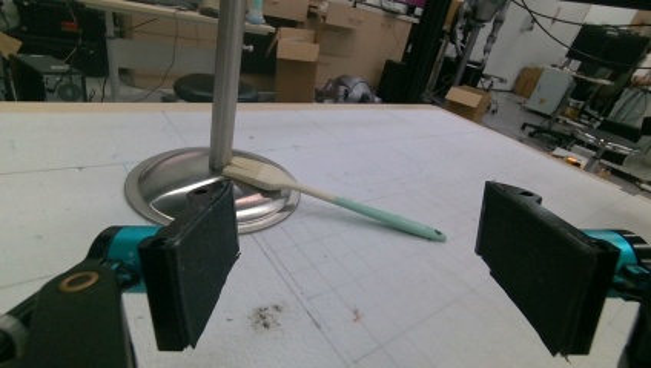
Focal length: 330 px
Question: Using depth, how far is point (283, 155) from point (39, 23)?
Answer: 106.0 inches.

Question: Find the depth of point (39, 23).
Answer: 83.9 inches.

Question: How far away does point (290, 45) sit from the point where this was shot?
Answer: 86.2 inches.

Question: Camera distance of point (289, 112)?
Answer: 20.7 inches.

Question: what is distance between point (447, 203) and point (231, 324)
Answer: 10.5 inches.

